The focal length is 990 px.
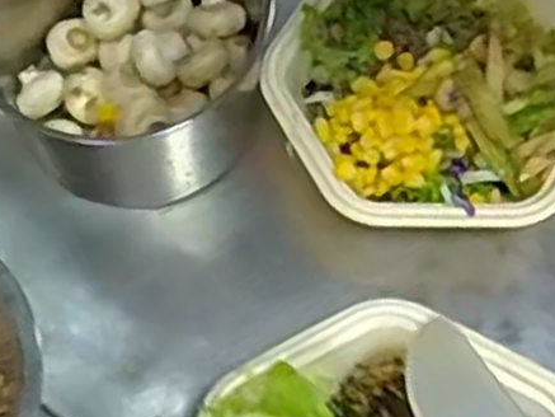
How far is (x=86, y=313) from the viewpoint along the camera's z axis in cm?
58.4

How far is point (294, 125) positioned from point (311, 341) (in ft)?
0.435

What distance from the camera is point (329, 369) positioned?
53.6cm

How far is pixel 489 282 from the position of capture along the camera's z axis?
1.941ft

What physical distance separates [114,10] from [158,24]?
0.135 feet

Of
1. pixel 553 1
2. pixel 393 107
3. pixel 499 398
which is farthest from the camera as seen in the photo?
pixel 553 1

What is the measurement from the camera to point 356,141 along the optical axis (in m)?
0.577

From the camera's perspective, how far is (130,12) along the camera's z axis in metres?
0.619

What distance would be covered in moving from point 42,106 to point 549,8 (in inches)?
12.63

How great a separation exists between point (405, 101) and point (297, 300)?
0.443 ft

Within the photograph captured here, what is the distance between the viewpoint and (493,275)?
59.4 centimetres

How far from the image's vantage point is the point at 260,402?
507mm

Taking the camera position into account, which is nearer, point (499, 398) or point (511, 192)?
point (499, 398)

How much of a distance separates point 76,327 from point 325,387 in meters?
0.153

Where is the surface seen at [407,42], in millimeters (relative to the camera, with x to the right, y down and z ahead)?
(78, -101, 608)

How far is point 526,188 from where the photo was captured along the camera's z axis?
57.3 centimetres

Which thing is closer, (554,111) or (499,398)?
(499,398)

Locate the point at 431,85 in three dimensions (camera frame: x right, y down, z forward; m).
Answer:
(0.088, -0.071, 0.578)

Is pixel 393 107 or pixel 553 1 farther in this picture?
pixel 553 1

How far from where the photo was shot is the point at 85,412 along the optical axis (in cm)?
56.4

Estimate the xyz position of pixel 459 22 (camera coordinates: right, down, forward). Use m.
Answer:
(0.111, -0.114, 0.613)

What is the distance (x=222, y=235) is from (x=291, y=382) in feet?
0.500

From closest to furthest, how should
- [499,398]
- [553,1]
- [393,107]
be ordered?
[499,398], [393,107], [553,1]
